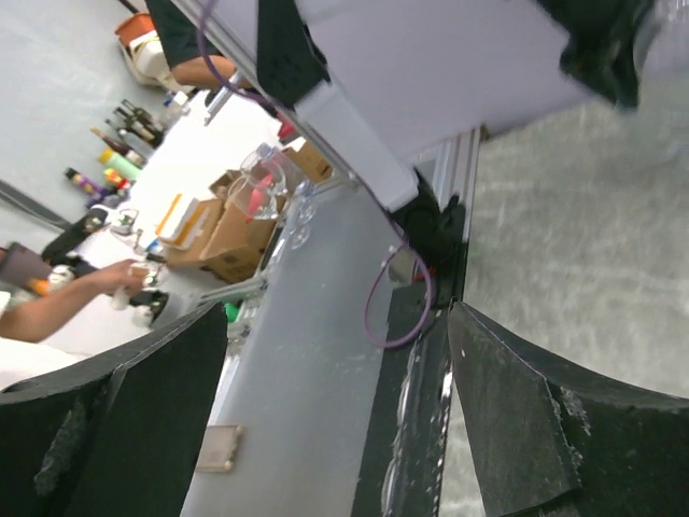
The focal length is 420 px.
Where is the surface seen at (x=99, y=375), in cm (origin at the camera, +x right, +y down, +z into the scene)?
(-4.9, 2.3, 8.1)

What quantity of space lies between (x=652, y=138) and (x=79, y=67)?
2958mm

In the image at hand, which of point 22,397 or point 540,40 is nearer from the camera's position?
point 22,397

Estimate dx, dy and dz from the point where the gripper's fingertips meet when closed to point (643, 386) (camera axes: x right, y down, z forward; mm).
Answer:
(290, 109, 260)

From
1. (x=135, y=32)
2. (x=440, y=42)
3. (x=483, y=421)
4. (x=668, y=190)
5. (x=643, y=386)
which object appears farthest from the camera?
(x=135, y=32)

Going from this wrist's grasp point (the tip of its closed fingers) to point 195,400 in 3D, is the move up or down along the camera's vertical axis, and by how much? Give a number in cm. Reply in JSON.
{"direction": "down", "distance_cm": 2.2}

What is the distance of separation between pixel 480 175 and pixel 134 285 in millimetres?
821

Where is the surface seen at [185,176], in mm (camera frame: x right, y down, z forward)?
(-990, -474, 2507)

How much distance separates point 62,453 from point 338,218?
898 millimetres

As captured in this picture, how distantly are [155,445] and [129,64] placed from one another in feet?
10.54

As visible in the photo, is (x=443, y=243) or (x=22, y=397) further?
(x=443, y=243)

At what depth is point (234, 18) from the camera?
72.5 cm

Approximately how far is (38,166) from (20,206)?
0.800ft

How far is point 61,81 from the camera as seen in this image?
240.5cm

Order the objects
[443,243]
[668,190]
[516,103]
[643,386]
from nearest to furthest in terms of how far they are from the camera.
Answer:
[643,386] < [668,190] < [443,243] < [516,103]

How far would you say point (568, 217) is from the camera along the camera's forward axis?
57.5 cm

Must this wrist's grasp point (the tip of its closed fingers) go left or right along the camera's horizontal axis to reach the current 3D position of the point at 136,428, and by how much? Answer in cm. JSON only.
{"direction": "left", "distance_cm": 4.0}

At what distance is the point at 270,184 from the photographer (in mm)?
990

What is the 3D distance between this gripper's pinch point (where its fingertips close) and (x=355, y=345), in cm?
55.6

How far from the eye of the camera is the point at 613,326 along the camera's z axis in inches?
18.01

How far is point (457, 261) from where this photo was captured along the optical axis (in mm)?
651

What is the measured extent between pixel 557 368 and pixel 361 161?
1.540ft

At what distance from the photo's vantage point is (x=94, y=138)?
8.089ft

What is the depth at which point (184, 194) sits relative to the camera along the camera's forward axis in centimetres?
227.8

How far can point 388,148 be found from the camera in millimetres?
537

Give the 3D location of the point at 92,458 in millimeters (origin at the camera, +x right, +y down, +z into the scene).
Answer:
(-45, 35, 73)

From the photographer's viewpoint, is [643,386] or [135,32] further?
[135,32]
